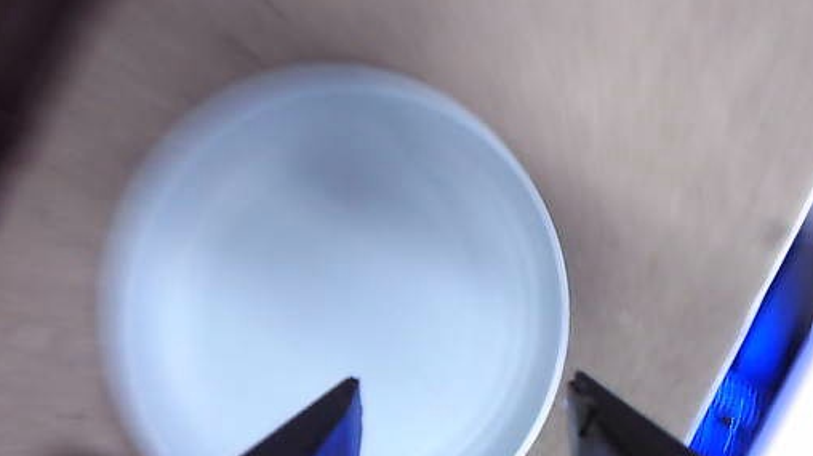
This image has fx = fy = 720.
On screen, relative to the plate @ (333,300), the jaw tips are lower.
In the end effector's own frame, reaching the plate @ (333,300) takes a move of 58 mm left, 59 mm down and 185 mm forward.
